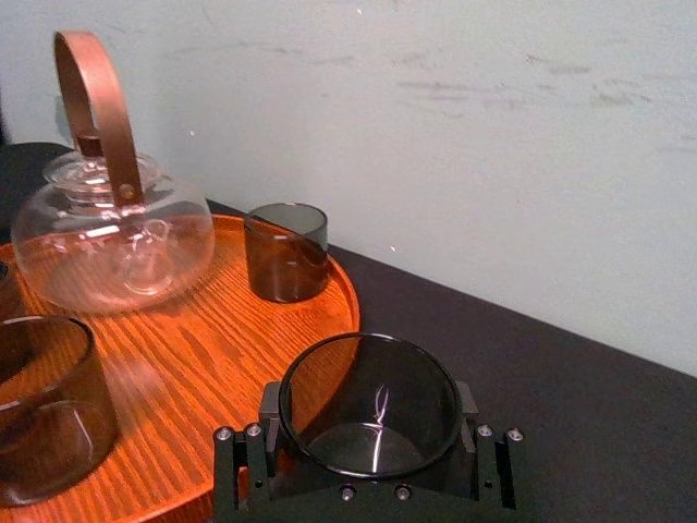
camera-to-pixel [459, 19] distance (cm)	30.6
straight-line distance pixel [453, 293] to pixel [399, 372] (cm)	20.0
depth of pixel [399, 372] (cm)	18.9
deeper object, pixel [32, 154] vs pixel [543, 400]	pixel [32, 154]
